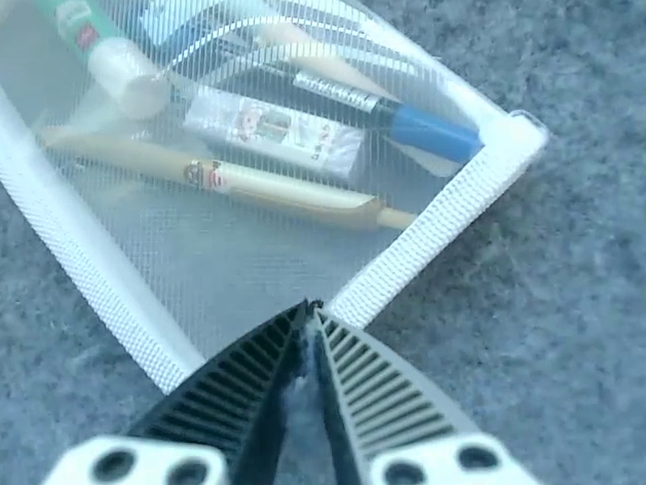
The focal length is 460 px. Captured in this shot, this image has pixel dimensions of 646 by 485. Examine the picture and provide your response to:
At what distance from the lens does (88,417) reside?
0.512 ft

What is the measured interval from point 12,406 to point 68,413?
0.027 meters

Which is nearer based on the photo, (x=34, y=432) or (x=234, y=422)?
(x=234, y=422)

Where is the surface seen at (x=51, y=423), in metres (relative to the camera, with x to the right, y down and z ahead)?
(-0.094, 0.063, 0.161)

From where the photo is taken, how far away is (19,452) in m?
0.163

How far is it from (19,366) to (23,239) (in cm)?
4.9

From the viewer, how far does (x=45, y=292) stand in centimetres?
17.5

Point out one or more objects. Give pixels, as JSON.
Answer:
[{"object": "cream-coloured pen", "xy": [241, 181]}, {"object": "white eraser", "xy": [272, 128]}, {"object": "blue cap", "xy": [420, 128]}, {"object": "glue stick", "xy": [91, 42]}]

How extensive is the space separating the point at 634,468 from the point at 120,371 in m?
0.155

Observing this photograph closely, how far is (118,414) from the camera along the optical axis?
0.505 feet

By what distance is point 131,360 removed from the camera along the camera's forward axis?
15.8cm

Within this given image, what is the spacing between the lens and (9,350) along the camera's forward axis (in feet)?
0.573

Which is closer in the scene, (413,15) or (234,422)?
(234,422)

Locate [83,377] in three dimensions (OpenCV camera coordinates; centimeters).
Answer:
(-8.3, 4.7, 16.1)

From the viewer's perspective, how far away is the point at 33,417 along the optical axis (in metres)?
0.164

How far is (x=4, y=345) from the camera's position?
17.6 cm

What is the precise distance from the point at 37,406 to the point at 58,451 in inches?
0.72
